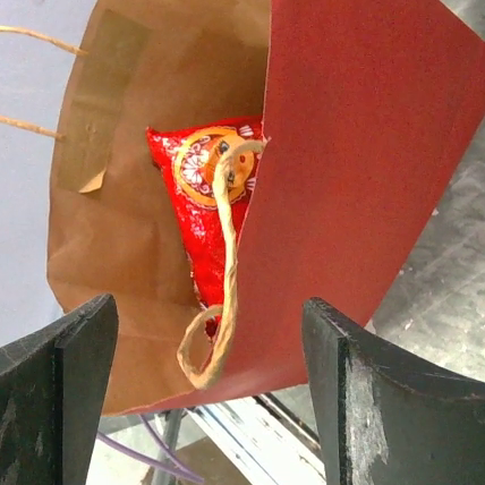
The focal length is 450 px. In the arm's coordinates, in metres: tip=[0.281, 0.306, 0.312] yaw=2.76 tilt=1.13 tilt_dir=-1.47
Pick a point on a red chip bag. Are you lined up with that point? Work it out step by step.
Red chip bag: at (186, 154)
Spot straight below the gripper: (477, 284)
Gap right in the picture ≈ -0.169 m
Gap up in the picture ≈ 0.106 m
Picture right, in the arm's axes = (cos(yaw), sin(yaw)) = (cos(2.76), sin(2.76)) = (-0.928, 0.372)
Picture up, in the arm's axes = (-sin(yaw), cos(yaw)) = (-0.372, -0.928)
Move = gap right × picture right + gap up × picture up = -0.169 × (-0.928, 0.372) + 0.106 × (-0.372, -0.928) = (0.117, -0.161) m
Goal = tip + move = (0.281, 0.306) + (0.117, -0.161) = (0.398, 0.145) m
Distance to move = √(0.117² + (-0.161)²) = 0.199 m
Lined up (within 0.02 m)? 0.199 ≥ 0.02, so no
